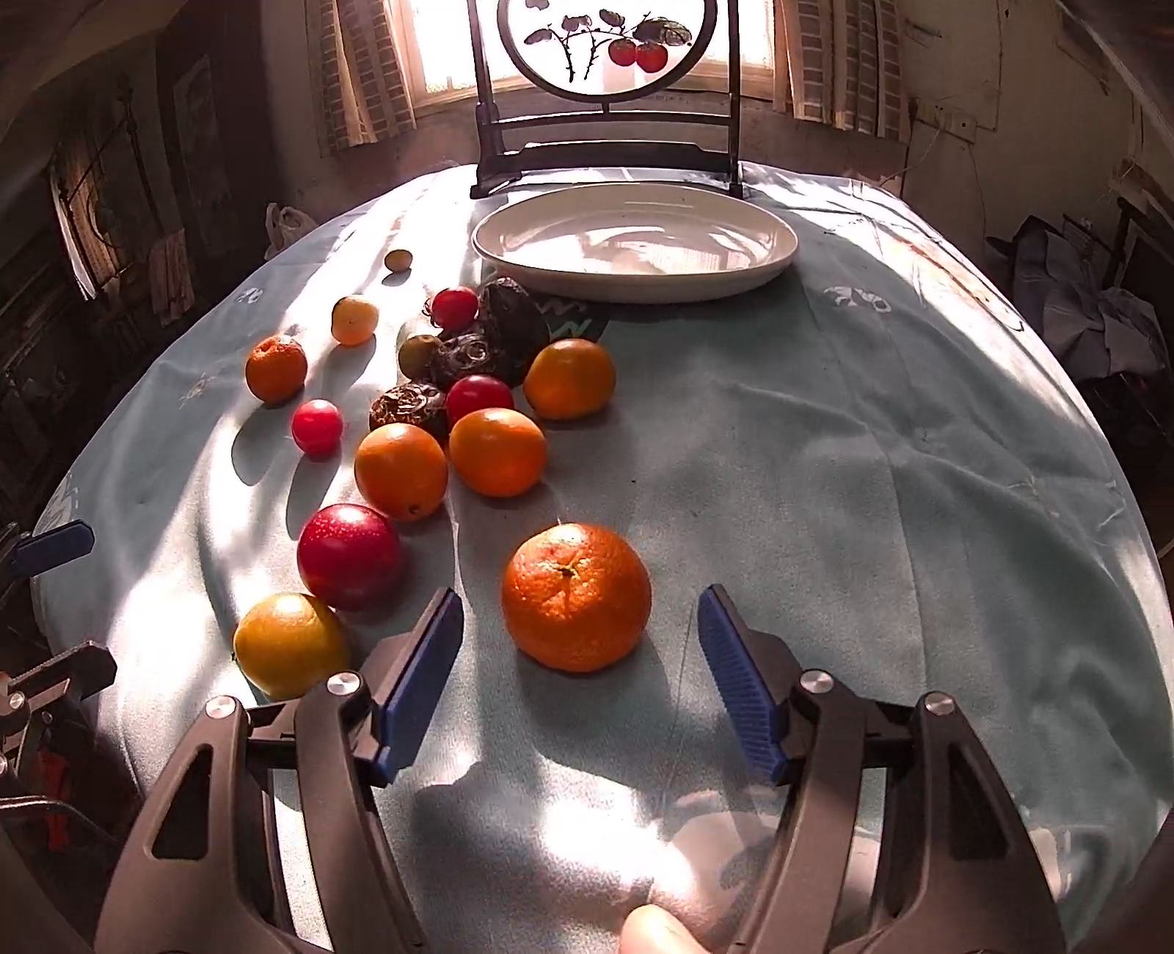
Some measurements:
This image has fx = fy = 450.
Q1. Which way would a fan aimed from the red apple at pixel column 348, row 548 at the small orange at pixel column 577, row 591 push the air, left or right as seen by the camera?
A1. Right.

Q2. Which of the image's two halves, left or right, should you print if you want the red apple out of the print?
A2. Right.

